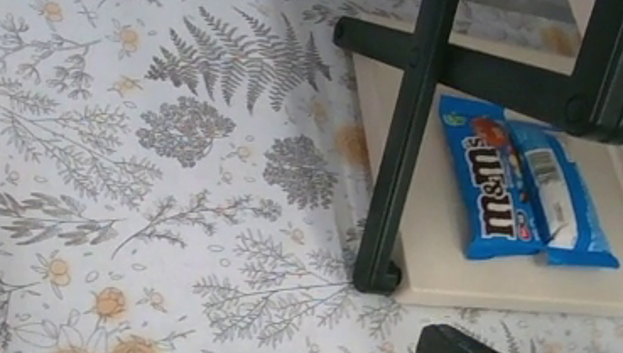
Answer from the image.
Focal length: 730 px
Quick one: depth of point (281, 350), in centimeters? 47
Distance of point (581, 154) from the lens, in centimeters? 65
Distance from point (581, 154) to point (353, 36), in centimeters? 22
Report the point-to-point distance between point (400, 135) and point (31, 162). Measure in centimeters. 24
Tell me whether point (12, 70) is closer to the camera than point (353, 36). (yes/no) yes
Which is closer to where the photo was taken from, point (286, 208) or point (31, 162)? point (31, 162)
